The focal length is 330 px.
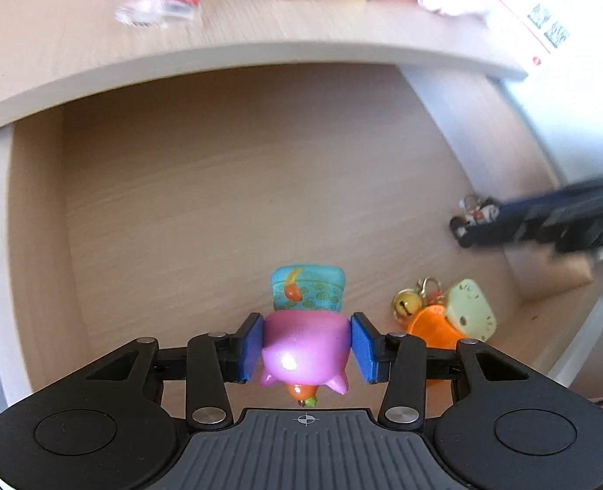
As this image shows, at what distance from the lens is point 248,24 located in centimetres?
14.7

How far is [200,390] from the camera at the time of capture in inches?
2.72

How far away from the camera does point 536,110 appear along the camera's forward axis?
25.1 centimetres

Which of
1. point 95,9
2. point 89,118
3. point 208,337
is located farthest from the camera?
point 89,118

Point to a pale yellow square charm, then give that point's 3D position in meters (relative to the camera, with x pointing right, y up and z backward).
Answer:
[471,311], at (0.144, -0.057, -0.246)

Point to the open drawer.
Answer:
[217,197]

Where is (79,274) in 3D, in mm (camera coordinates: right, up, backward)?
(-147, -20, -178)

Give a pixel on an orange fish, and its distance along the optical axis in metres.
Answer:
(308, 289), 0.143 metres

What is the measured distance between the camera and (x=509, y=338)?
0.246m

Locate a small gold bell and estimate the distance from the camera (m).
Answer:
(406,307), 0.238 m

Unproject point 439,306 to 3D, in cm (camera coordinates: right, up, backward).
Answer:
(10.9, -4.9, -23.9)

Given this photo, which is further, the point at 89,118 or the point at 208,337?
the point at 89,118

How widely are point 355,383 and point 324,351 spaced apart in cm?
11.6

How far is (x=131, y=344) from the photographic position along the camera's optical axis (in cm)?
8.6

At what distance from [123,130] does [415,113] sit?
29.5 centimetres

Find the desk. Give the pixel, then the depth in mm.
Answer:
[63, 39], 112 mm

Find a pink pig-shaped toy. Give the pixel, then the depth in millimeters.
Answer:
(304, 357), 122 millimeters

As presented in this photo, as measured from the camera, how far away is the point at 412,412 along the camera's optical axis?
6.0cm

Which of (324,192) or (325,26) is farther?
(324,192)

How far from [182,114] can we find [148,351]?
21.8cm

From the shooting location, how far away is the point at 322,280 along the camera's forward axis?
0.146 meters

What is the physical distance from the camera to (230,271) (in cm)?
21.1

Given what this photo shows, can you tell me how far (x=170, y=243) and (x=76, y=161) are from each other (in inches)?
4.17
